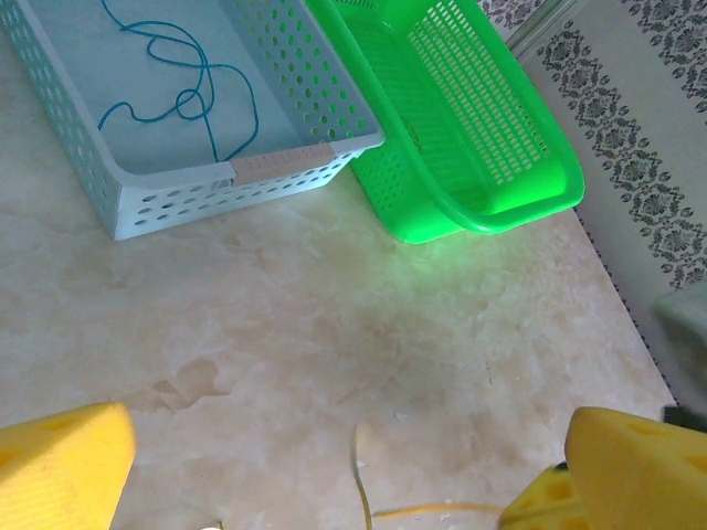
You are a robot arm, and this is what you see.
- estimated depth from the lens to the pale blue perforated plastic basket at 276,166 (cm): 26.9
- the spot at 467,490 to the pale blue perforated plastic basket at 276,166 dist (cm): 28.4
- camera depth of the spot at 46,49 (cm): 22.2
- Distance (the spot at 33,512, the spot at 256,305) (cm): 24.8
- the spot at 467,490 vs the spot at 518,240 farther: spot at 518,240
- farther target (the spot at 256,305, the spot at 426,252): spot at 426,252
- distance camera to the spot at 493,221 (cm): 34.1
